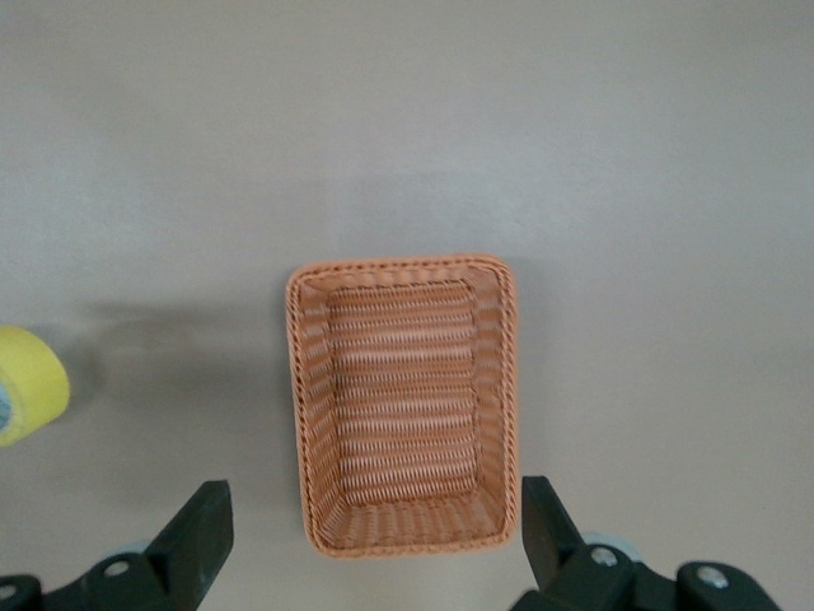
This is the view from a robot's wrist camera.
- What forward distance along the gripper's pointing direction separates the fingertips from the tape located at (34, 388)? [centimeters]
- Something like 29.2 cm.
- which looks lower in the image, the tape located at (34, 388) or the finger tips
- The finger tips are lower in the image.
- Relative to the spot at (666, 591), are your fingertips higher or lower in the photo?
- In the photo, the fingertips appear higher than the spot at (666, 591).
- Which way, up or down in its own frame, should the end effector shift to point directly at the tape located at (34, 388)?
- Go down.
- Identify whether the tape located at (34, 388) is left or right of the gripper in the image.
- I'd say left.
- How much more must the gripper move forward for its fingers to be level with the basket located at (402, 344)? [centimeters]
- Approx. 42.1 cm.
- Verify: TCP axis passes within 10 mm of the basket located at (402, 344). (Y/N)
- N
